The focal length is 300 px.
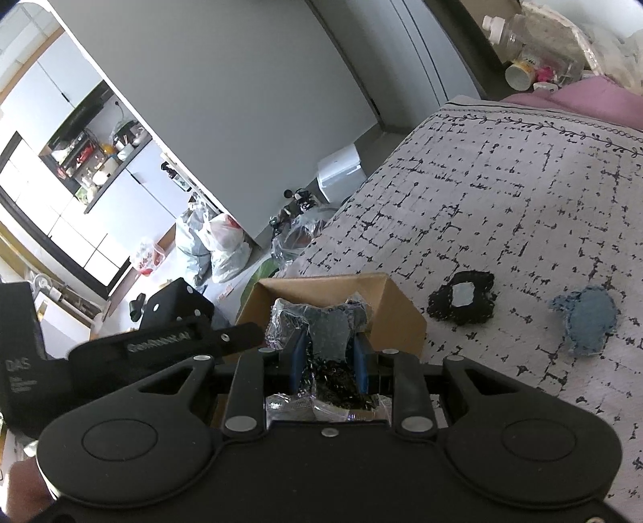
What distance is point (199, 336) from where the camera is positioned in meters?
0.14

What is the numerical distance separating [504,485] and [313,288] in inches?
9.45

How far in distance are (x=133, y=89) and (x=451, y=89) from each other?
1.24 meters

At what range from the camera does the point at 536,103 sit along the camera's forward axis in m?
0.37

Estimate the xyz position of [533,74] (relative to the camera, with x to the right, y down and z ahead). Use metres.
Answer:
(0.426, -0.399, 0.424)

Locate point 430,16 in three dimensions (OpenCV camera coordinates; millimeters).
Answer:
(349, -864, 734)

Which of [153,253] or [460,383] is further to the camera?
[153,253]

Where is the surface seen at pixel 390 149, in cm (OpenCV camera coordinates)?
(29.6, -56.2, 137.7)

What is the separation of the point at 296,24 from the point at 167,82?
0.63 metres

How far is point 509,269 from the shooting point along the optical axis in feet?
0.84

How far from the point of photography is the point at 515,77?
17.83 inches

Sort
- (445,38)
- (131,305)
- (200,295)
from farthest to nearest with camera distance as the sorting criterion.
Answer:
(131,305) → (200,295) → (445,38)

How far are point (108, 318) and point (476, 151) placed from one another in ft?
9.56

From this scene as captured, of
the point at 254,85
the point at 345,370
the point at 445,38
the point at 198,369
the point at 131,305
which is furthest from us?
the point at 131,305

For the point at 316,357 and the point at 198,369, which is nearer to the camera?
the point at 198,369

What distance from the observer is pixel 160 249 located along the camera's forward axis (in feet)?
6.89

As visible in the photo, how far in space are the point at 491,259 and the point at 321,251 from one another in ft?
0.74

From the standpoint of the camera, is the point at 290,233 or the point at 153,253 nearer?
the point at 290,233

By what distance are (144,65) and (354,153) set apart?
0.97 metres

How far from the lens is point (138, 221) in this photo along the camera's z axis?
203.8 centimetres

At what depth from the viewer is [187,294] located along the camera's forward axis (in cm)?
117.0

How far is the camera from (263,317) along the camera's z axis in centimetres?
30.2

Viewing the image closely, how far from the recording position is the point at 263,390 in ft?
0.23
